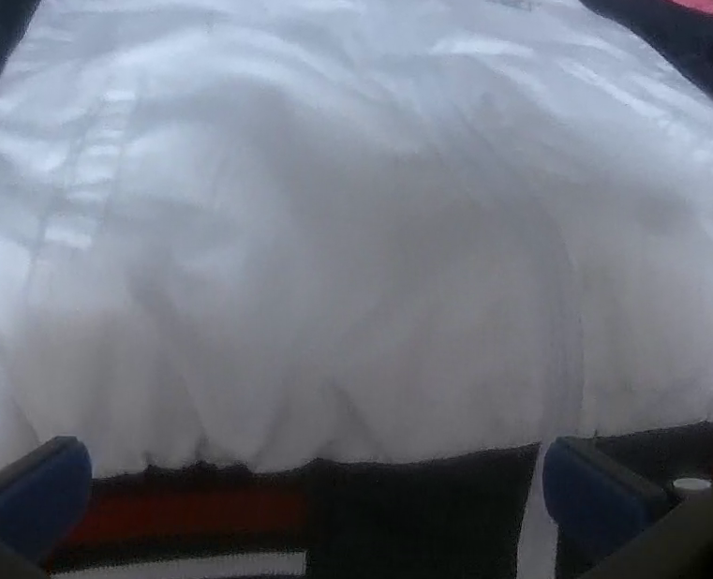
Question: Say the depth of pixel x=571, y=32.
Answer: 0.42 m

Question: does pixel x=525, y=138 sit closer to the lens than pixel x=255, y=234 does
Answer: no

Question: Which one is farther, camera-wise: pixel x=249, y=159 or pixel x=333, y=408?
Answer: pixel x=249, y=159

Question: Depth of pixel x=160, y=291 from the viewer?
Answer: 0.18 m

Question: Report the point-to-point distance between pixel x=160, y=291 and pixel x=333, y=408.
Answer: 0.06 m

